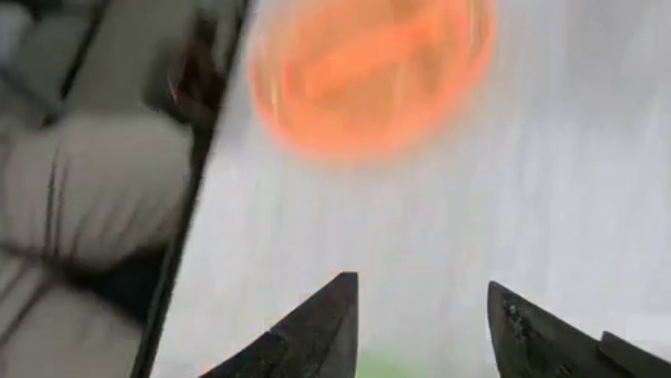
Question: I want to know how far pixel (508, 323) is from the camera. (in inches)
Answer: The z-distance from the camera to pixel (508, 323) is 3.4 inches.

Question: If I'm looking through this camera, how far away is pixel (304, 124) in inches?
Answer: From the lens, pixel (304, 124) is about 11.5 inches away.

Question: Compare pixel (604, 345) with pixel (547, 5): which one is closer to the camera?
Answer: In the comparison between pixel (604, 345) and pixel (547, 5), the closer to the camera is pixel (604, 345).

Question: What's the 3D distance pixel (508, 323) to pixel (604, 345) in inches?
Answer: The Euclidean distance from pixel (508, 323) to pixel (604, 345) measures 0.9 inches.

